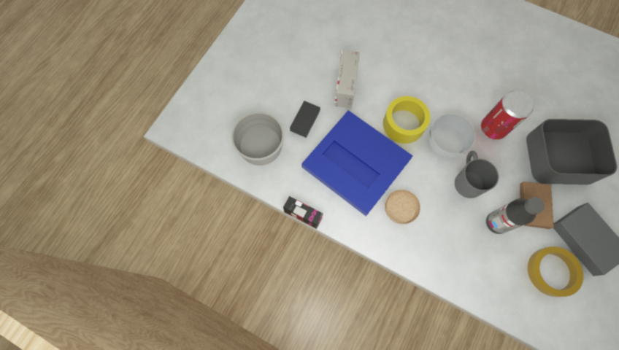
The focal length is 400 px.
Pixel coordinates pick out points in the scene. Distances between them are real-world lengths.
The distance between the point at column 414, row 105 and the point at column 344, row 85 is 17.4 centimetres.
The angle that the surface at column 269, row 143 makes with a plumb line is 90 deg.
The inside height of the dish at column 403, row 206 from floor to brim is 2.0 centimetres.
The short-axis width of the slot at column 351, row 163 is 4.4 centimetres.
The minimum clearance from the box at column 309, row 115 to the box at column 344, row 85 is 3.7 centimetres.
